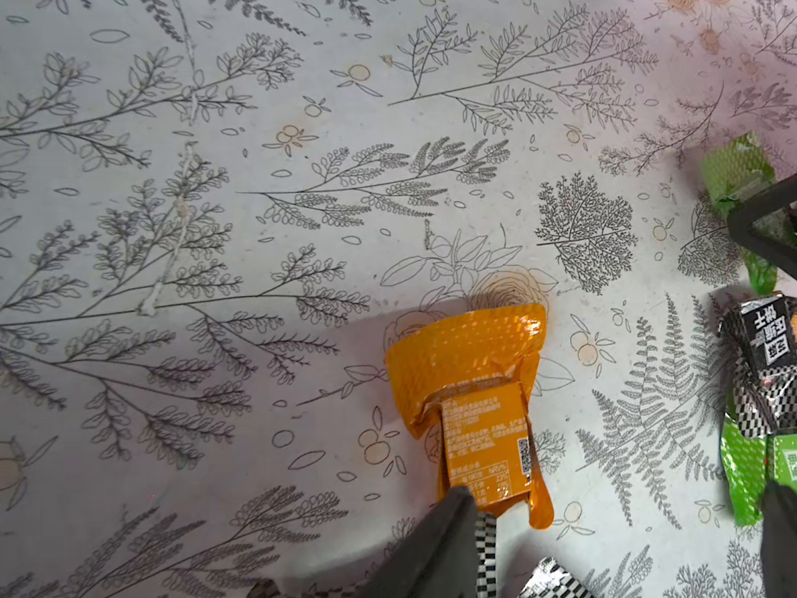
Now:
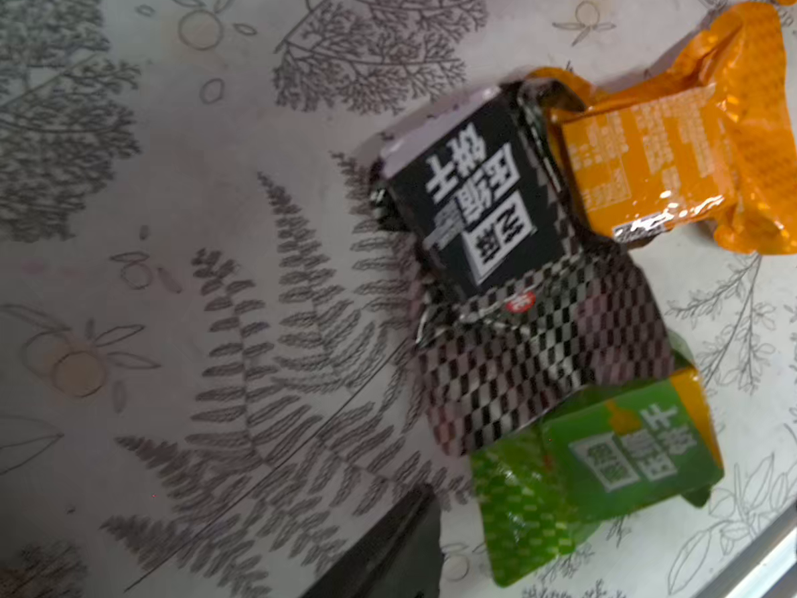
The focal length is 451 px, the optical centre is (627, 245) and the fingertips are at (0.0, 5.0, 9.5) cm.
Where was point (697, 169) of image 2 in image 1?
out of view
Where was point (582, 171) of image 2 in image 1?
[795, 334]
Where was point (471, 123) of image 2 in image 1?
[772, 304]
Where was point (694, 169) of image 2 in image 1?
out of view
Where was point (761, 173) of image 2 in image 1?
out of view
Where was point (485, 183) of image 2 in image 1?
[774, 327]
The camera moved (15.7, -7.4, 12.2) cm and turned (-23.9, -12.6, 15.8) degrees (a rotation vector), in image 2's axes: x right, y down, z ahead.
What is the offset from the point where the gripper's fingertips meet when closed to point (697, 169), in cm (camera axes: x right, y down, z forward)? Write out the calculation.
Match in image 1: out of view, so can't triangulate
Depth ~ 11.2 cm
Right of the camera = (x - centre x) * depth / focal length = (697 - 627) * 11.2 / 451 = 1.7 cm
Down from the camera = (y - centre y) * depth / focal length = (169 - 245) * 11.2 / 451 = -1.9 cm
Offset = (right, down, depth) - fingertips = (1.7, -1.9, 11.2) - (0.0, 5.0, 9.5) = (1.7, -6.9, 1.7) cm
Would the fingertips close on that exact spot? no
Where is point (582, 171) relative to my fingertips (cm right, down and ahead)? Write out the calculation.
Match in image 1: (795, 334)
Lens distortion: small
Corrected for the turn = (795, 334) rotated by (23.9, 12.6, -15.8) degrees = (921, 71)
Disparity in x = 921 - 582 = 339 px
Pixels from centre = 921 - 627 = 294 px
Depth = (focal length * move right - pixels from centre * move ahead) / disparity = (451 * 15.7 - 294 * 12.2) / 339 = (7080.7 - 3586.8) / 339 = 3493.9 / 339 = 10.3 cm
Right of the camera = (x - centre x) * depth / focal length = (582 - 627) * 10.3 / 451 = -1.0 cm
Down from the camera = (y - centre y) * depth / focal length = (171 - 245) * 10.3 / 451 = -1.7 cm
Offset = (right, down, depth) - fingertips = (-1.0, -1.7, 10.3) - (0.0, 5.0, 9.5) = (-1.0, -6.7, 0.8) cm
Would the fingertips close on that exact spot? no
